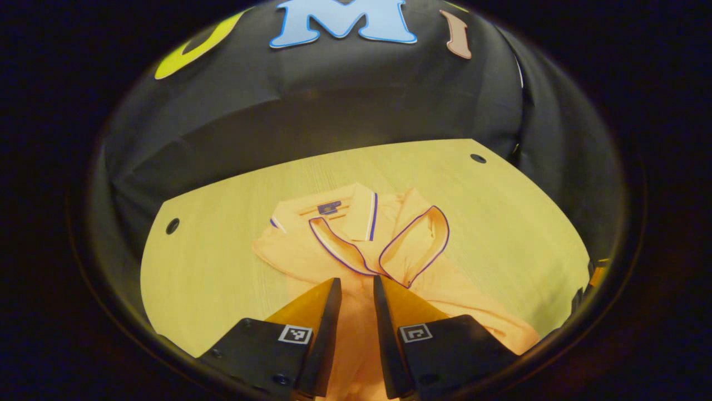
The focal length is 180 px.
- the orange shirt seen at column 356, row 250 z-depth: 24.3 centimeters
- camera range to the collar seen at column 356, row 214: 30.6 centimeters
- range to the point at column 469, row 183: 35.9 centimeters
